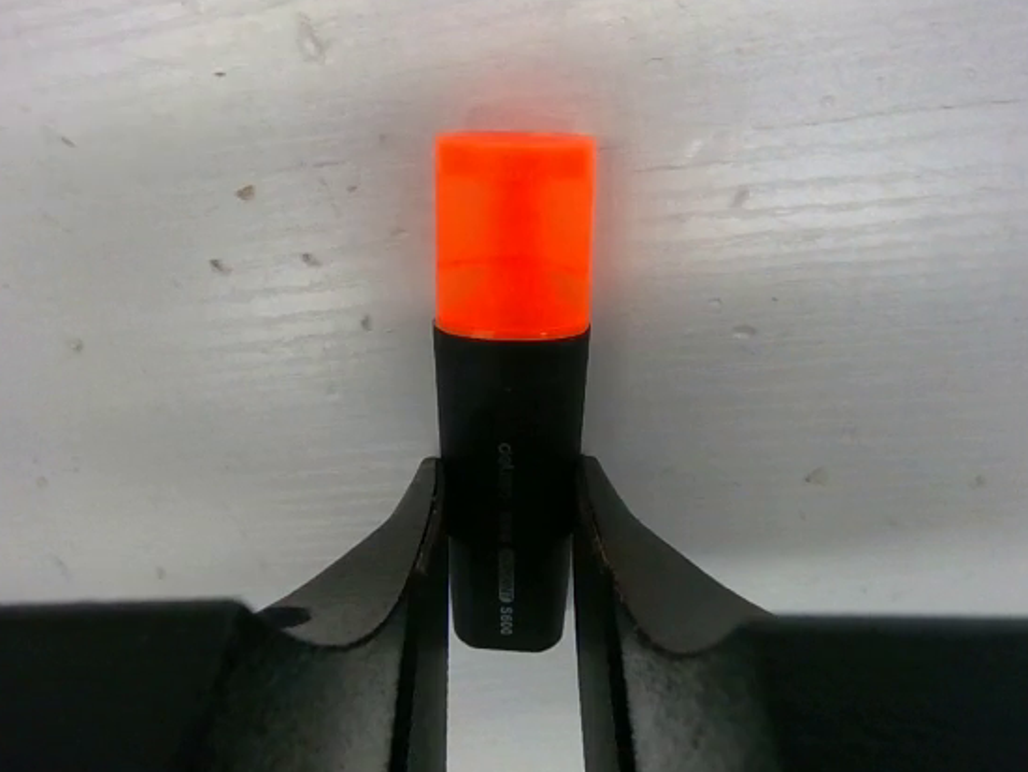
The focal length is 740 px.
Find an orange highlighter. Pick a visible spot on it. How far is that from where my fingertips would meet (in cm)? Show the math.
Where the fingertips would meet: at (518, 464), depth ~ 14.9 cm
Orange highlighter: at (513, 191), depth ~ 11.2 cm
Ahead = object depth - fingertip depth = 11.2 - 14.9 = -3.7 cm
Right of the fingertips ~ 0.0 cm
Down from the fingertips ~ -4.6 cm
Distance = sqrt(ahead**2 + right**2 + down**2) = sqrt((-3.7)**2 + 0.0**2 + (-4.6)**2) = 5.9 cm
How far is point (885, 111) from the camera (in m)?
0.121
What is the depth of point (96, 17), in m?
0.122
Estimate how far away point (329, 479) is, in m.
0.154
